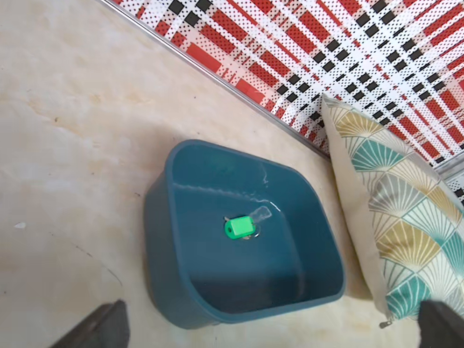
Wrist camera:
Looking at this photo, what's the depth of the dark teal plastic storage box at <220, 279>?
13.2 inches, roughly.
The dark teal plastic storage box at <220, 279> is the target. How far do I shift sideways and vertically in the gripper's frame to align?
It's 2.1 inches left and 7.3 inches down in the gripper's frame.
